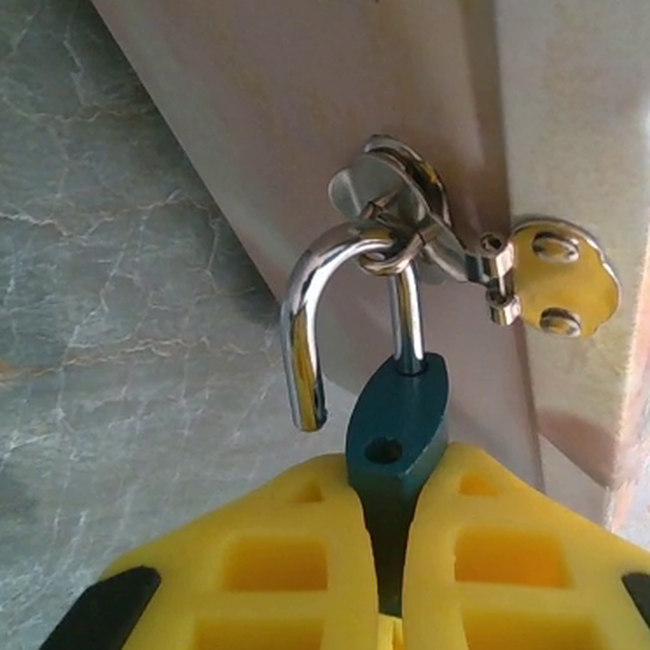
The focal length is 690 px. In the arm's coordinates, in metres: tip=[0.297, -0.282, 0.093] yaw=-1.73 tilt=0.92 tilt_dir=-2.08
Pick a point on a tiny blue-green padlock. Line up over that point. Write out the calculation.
Tiny blue-green padlock: pixel (399, 421)
Spot straight below the gripper: (64, 252)
Gap right in the picture ≈ 0.001 m
Gap up in the picture ≈ 0.016 m (measured parallel to the ground, though from here the point appears below the landing spot)
Picture right, in the arm's axes = (cos(yaw), sin(yaw)) = (cos(-1.73), sin(-1.73)) = (-0.159, -0.987)
Picture up, in the arm's axes = (-sin(yaw), cos(yaw)) = (0.987, -0.159)
Move = gap right * picture right + gap up * picture up = 0.001 * (-0.159, -0.987) + 0.016 * (0.987, -0.159) = (0.016, -0.004) m
Goal = tip + move = (0.297, -0.282) + (0.016, -0.004) = (0.313, -0.286) m
Distance to move = sqrt(0.016^2 + (-0.004)^2) = 0.016 m
Lined up to begin with (within 0.02 m)? 0.016 < 0.02, so yes
